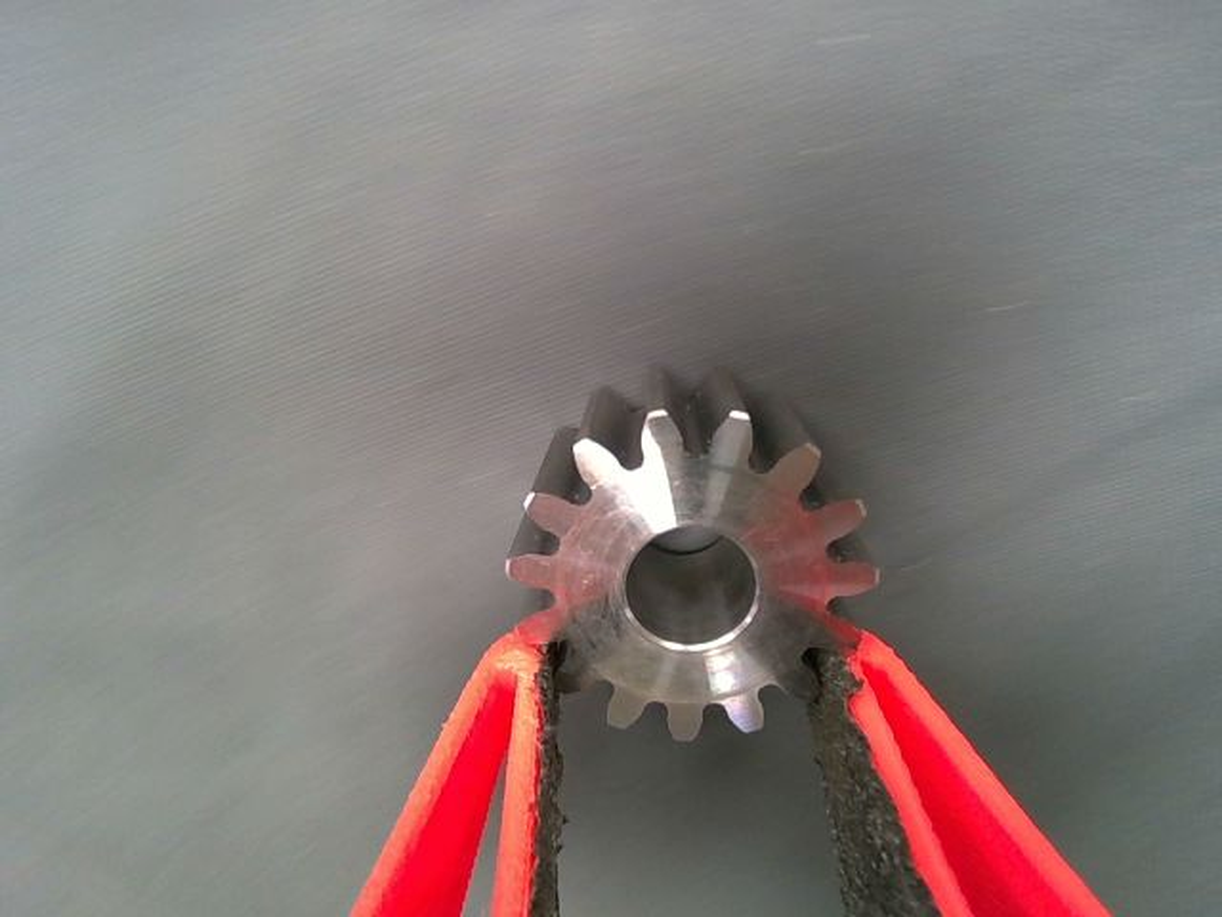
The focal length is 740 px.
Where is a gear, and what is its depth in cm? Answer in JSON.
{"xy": [690, 572], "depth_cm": 9.5}
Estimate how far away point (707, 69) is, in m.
0.092
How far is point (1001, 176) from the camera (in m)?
0.094
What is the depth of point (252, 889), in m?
0.146
